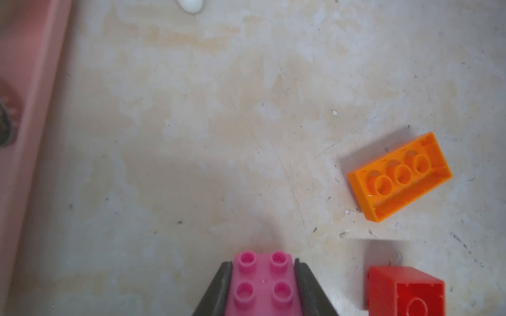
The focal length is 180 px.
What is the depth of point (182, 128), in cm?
10.6
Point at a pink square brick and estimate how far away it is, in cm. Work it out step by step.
Position in the image: (262, 292)
Edges: (230, 283), (296, 283)
Span in pixels = 296 - 230 = 66 px
Real span: about 2.9 cm
Depth = focal length * real span / span in pixels = 180 * 2.9 / 66 = 7.9 cm
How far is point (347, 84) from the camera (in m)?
0.125
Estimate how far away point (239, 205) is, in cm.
10.7
